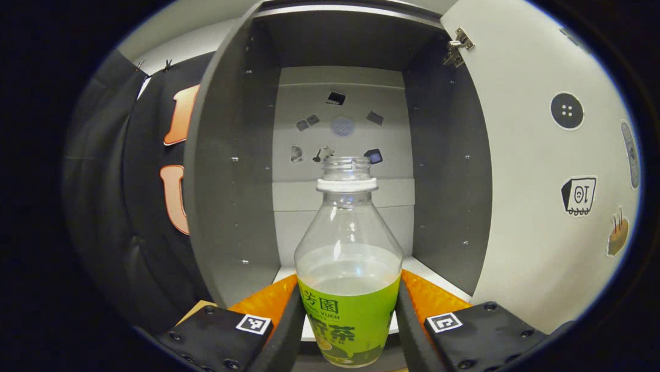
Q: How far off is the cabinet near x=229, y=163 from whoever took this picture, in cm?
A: 23.3
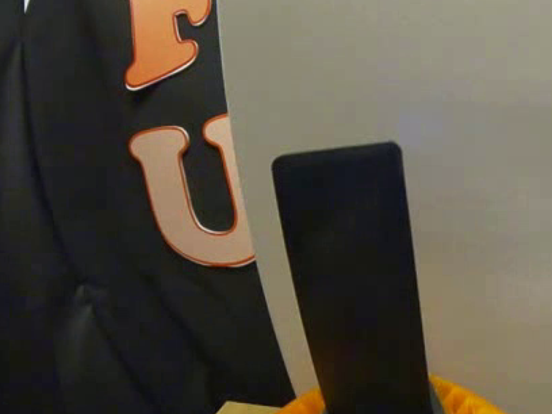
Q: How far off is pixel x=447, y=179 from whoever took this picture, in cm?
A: 14.7
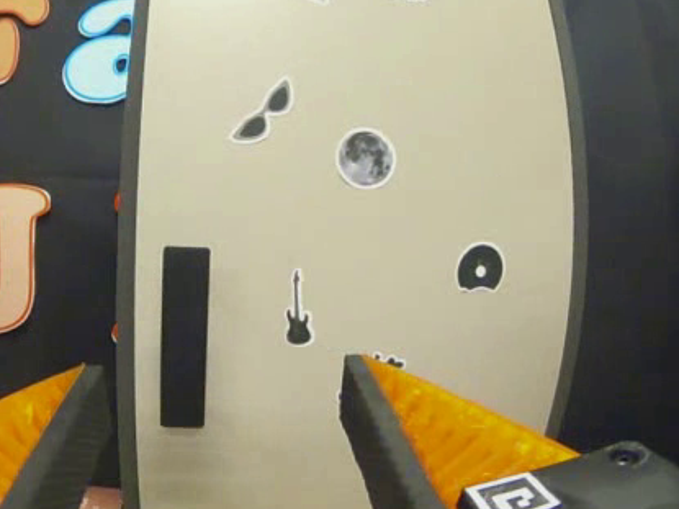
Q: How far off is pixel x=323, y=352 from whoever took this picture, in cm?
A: 38.5
